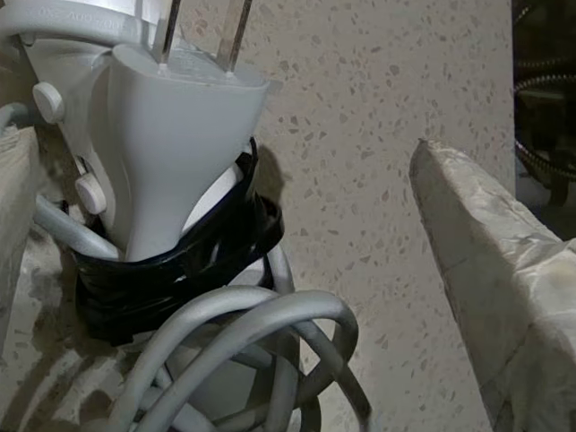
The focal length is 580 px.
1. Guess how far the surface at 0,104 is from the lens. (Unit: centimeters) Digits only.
12.8
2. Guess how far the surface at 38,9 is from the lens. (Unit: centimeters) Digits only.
9.6
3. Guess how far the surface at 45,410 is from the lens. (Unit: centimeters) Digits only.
13.9
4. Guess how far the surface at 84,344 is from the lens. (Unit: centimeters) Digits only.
14.5
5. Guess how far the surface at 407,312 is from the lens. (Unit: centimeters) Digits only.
22.7
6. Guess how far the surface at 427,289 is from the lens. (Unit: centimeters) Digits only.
23.5
